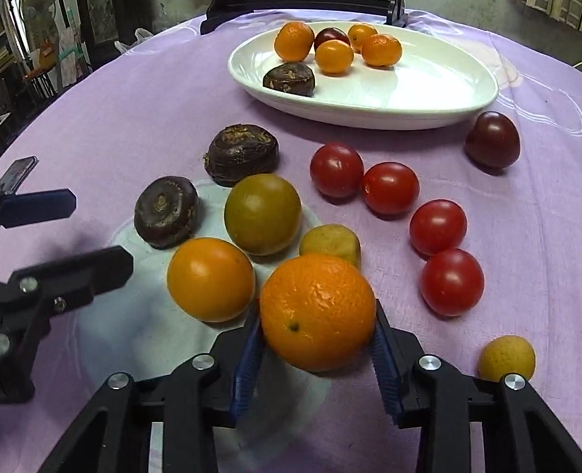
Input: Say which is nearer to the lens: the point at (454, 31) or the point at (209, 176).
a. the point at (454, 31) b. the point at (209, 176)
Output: b.
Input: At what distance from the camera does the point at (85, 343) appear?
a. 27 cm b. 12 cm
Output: b.
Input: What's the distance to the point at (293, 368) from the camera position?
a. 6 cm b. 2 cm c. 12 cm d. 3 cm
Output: c.
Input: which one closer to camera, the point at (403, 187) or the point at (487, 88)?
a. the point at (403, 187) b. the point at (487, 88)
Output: a.
